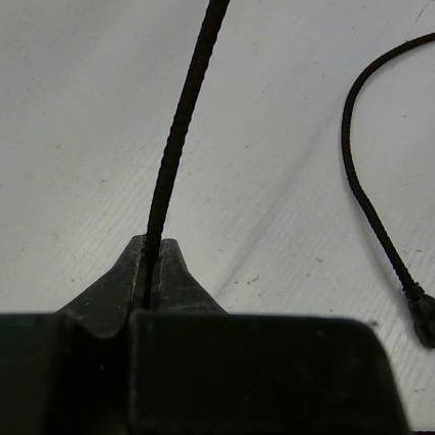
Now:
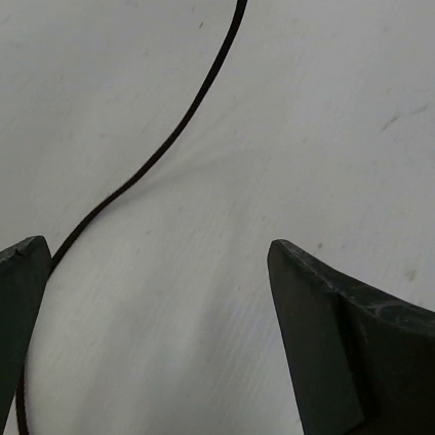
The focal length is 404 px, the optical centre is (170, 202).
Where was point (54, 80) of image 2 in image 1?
out of view
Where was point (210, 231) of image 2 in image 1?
out of view
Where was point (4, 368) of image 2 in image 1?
on the gripper
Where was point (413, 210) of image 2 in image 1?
out of view
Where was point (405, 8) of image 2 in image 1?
out of view
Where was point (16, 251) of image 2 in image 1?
on the gripper
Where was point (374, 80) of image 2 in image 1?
out of view
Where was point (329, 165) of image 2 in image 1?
out of view
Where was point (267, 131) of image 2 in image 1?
out of view
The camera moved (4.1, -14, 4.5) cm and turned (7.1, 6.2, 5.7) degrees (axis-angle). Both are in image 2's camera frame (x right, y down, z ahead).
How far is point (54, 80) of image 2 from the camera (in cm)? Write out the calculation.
Match in image 1: out of view, so can't triangulate
Depth ~ 32.4 cm
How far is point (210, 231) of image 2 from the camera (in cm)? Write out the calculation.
Match in image 1: out of view, so can't triangulate
Depth ~ 24.6 cm
